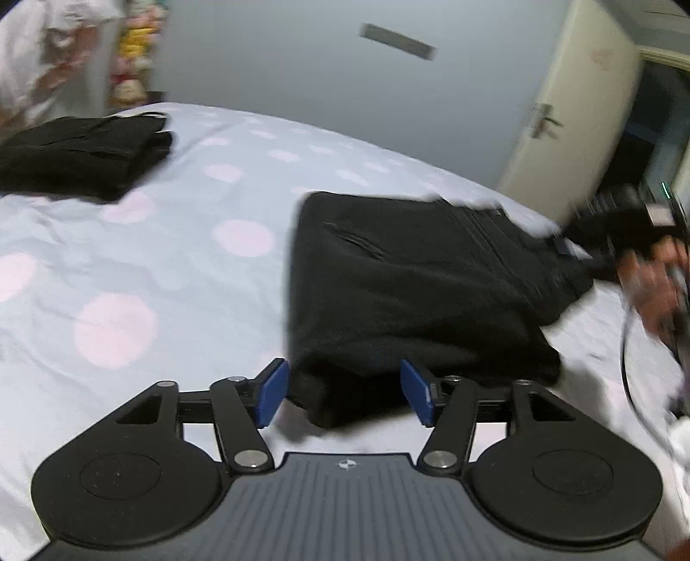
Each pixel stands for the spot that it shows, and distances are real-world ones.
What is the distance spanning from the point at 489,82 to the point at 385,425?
199.2 cm

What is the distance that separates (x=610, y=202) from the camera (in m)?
0.216

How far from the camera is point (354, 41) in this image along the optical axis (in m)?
1.366

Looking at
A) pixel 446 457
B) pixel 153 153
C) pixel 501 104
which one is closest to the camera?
pixel 446 457

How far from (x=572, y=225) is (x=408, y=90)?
1657mm

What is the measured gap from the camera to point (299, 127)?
2.949 feet

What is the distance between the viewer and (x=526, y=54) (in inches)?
51.93

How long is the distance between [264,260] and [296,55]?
1.654 meters

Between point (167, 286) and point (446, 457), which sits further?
point (167, 286)

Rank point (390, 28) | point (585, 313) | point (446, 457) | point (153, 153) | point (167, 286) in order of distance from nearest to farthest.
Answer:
point (446, 457) < point (167, 286) < point (153, 153) < point (585, 313) < point (390, 28)

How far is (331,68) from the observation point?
1456 millimetres

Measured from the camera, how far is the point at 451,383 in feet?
0.328

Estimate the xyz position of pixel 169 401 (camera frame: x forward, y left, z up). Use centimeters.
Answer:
(8.1, 5.2, -3.3)

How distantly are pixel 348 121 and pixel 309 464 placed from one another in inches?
72.71

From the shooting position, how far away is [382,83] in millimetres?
1512

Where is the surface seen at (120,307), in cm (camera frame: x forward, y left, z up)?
(20.4, 17.3, -1.4)

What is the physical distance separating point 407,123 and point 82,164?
1725 millimetres

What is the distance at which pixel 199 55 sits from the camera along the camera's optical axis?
52.30 inches

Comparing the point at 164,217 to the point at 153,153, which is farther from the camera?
the point at 153,153

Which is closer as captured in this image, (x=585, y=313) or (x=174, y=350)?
(x=174, y=350)

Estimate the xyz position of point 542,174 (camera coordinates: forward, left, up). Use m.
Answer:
(1.738, -1.293, 0.750)

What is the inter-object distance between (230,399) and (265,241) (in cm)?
26.6

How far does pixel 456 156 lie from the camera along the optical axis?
5.744 feet
